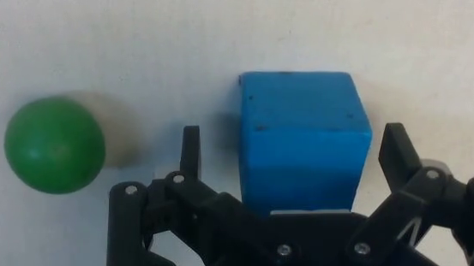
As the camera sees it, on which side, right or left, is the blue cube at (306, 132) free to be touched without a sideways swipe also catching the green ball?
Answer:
Right.
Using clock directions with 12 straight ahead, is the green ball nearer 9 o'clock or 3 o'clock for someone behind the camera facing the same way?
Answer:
9 o'clock.
